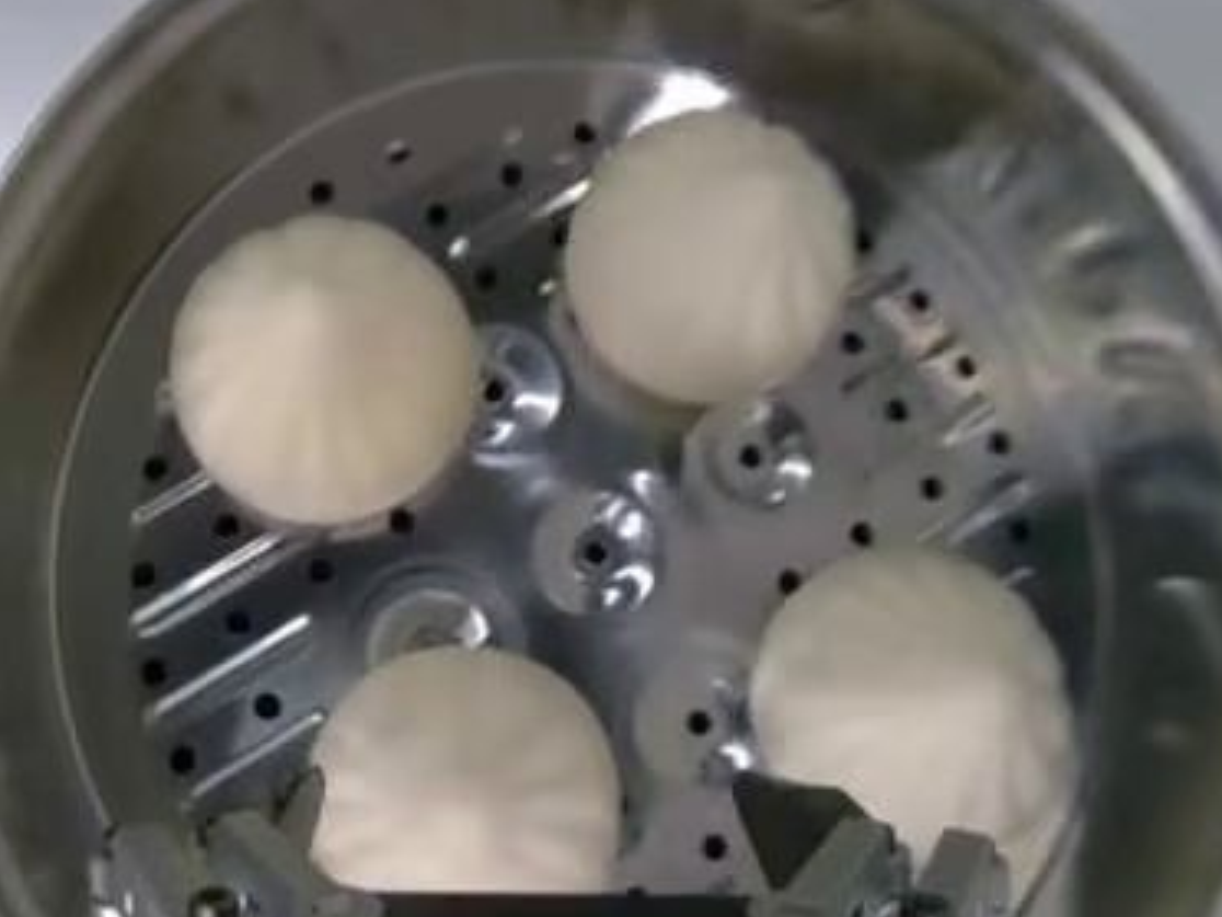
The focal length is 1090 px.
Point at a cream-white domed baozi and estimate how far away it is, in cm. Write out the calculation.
Position in the image: (320, 336)
Edges: (185, 438), (458, 302)
Size in the image = √((458 − 185)² + (438 − 302)²) = 305 px
Physical size ≈ 7.3 cm
Depth = focal length × physical size ÷ size in the image = 1090 × 7.3 ÷ 305 = 26.1 cm
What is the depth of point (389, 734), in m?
0.251
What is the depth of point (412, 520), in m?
0.288
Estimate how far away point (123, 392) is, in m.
0.280
